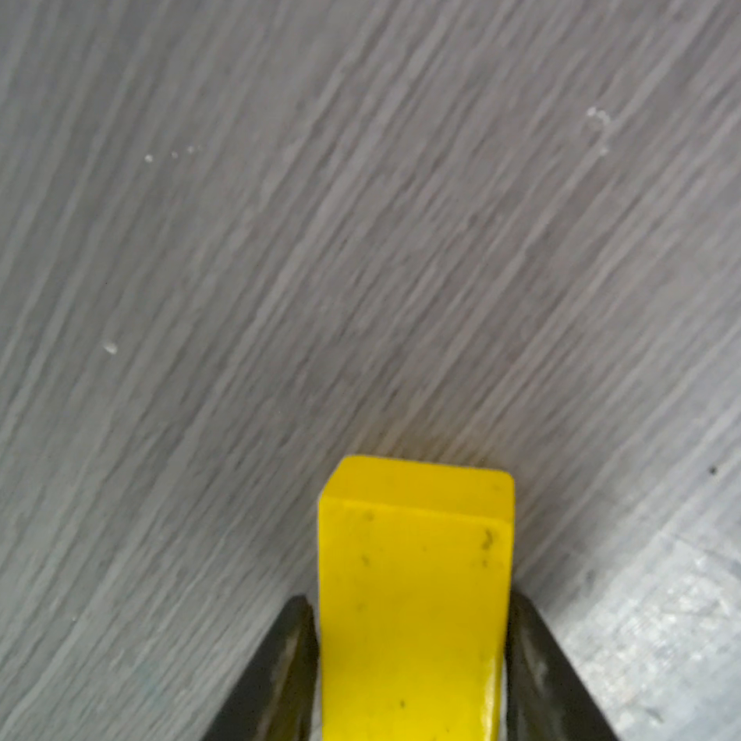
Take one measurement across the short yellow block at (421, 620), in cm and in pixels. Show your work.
Physical size ~ 3.0 cm
Edge pixels: (319, 620), (505, 620)
Size in pixels = 505 - 319 = 186 px
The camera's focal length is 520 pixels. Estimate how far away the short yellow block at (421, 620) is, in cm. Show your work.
Distance from the camera = focal length * physical size / size in pixels = 520 * 3.0 / 186 = 8.4 cm
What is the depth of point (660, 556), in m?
0.09
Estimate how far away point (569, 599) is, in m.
0.09
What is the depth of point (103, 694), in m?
0.12
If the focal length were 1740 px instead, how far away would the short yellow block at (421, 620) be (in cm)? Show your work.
Distance from the camera = focal length * physical size / size in pixels = 1740 * 3.0 / 186 = 28.1 cm
